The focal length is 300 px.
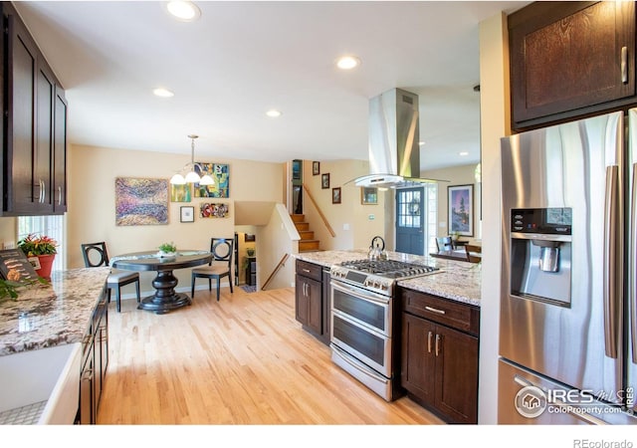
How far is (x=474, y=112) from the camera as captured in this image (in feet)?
10.3

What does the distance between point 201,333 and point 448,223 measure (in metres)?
5.48

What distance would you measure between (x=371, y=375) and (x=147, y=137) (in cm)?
410

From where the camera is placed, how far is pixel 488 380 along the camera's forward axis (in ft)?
5.41

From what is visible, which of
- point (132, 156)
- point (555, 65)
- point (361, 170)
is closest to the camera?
point (555, 65)

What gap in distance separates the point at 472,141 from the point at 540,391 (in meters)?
3.77

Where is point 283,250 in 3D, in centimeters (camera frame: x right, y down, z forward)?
(-72, 54, 615)

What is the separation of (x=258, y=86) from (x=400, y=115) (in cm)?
122

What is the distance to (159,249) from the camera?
471 centimetres

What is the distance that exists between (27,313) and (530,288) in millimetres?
2517

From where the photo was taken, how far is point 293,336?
11.1 feet

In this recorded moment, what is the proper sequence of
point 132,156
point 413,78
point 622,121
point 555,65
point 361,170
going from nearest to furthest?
point 622,121
point 555,65
point 413,78
point 132,156
point 361,170

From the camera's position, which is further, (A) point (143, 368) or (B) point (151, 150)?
(B) point (151, 150)

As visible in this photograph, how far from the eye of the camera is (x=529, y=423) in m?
1.47

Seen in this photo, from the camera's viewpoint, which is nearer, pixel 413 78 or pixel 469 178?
pixel 413 78

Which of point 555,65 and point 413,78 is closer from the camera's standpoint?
point 555,65

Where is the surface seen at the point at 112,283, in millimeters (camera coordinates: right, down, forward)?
(-2749, 792, 4051)

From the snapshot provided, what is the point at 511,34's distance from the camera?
1.61 m

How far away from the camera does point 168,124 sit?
3.59 metres

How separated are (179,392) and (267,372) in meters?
0.69

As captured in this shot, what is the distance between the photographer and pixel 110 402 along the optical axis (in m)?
2.19

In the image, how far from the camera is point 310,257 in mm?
3312

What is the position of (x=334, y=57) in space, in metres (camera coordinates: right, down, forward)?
(0.11, -1.12, 2.04)
